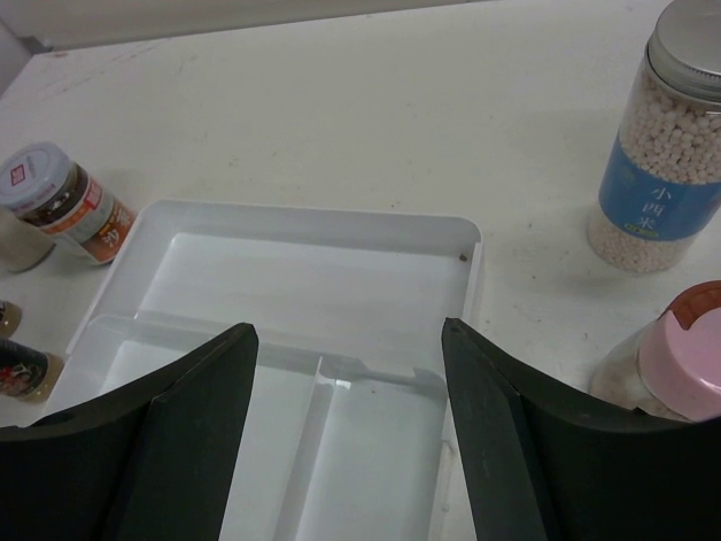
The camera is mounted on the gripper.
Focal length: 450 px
<question>please estimate depth for pixel (411, 321)
Roughly is fine.</question>
<answer>30cm</answer>
<question>I'd like to know the distance between pixel (565, 425) and pixel (483, 108). Roughly is fine.</question>
<answer>36cm</answer>
<question>Now find how far pixel (411, 321) is from pixel (641, 17). Roughly is fine.</question>
<answer>34cm</answer>
<question>What's the range from the camera to pixel (245, 231)? Roughly is fine.</question>
<answer>37cm</answer>
